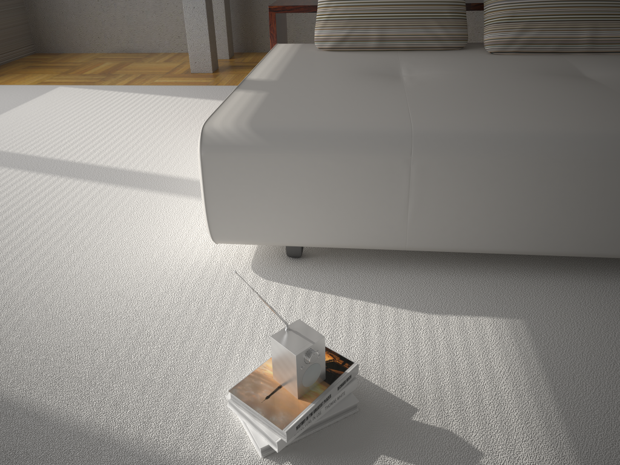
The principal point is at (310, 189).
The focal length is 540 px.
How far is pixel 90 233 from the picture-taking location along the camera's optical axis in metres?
2.16

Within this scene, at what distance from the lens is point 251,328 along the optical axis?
5.27ft

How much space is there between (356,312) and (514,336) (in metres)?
0.47

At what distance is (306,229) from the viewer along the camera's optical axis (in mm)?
1795

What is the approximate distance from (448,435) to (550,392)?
1.03 ft

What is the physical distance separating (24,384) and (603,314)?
1669mm

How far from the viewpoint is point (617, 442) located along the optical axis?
122 centimetres

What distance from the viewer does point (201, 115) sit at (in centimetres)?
360

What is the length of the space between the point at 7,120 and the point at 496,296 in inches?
132

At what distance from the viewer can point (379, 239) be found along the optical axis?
1.78m

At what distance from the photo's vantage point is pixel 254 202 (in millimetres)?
1771

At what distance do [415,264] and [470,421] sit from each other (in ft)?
2.24

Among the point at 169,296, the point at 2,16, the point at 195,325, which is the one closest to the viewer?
the point at 195,325

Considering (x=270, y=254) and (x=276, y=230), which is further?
(x=270, y=254)

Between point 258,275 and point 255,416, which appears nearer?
point 255,416

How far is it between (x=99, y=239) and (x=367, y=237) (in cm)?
108

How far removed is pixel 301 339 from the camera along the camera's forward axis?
4.01ft

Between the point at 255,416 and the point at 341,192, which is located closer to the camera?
the point at 255,416

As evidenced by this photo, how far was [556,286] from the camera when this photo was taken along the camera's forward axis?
176 cm

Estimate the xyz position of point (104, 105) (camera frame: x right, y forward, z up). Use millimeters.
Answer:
(-1492, 3885, 614)

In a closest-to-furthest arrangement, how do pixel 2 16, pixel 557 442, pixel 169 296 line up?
pixel 557 442 → pixel 169 296 → pixel 2 16

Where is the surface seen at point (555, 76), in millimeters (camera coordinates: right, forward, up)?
(1015, 2214, 468)

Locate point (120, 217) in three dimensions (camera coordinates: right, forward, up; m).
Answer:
(-0.81, 2.29, -0.12)
